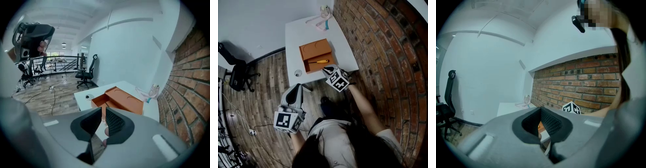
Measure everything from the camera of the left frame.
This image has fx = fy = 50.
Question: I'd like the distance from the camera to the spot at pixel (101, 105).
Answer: 0.29 m

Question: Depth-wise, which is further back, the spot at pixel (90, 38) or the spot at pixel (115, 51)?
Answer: the spot at pixel (90, 38)

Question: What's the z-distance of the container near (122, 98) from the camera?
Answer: 0.29 m

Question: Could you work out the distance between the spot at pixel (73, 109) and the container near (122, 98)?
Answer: 1.10 m

